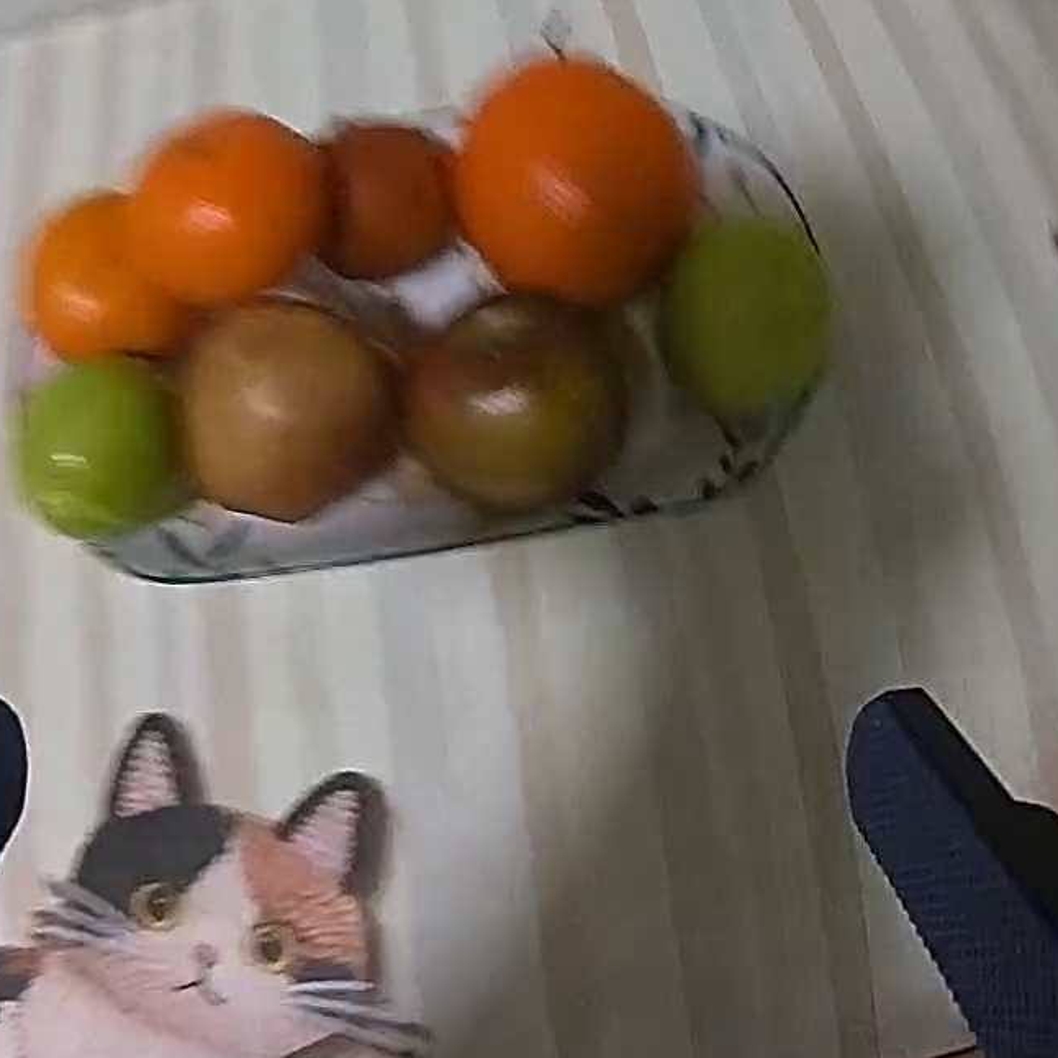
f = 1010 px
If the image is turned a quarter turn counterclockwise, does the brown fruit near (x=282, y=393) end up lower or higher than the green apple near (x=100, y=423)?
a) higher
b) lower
a) higher
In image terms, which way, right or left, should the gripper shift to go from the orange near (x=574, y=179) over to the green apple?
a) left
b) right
a) left
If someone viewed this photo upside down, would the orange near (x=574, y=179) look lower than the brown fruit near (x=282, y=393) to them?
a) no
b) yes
b) yes
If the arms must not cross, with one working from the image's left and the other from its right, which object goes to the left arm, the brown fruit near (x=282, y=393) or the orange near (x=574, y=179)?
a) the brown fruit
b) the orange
a) the brown fruit
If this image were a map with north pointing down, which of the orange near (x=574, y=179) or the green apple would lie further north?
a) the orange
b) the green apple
b) the green apple
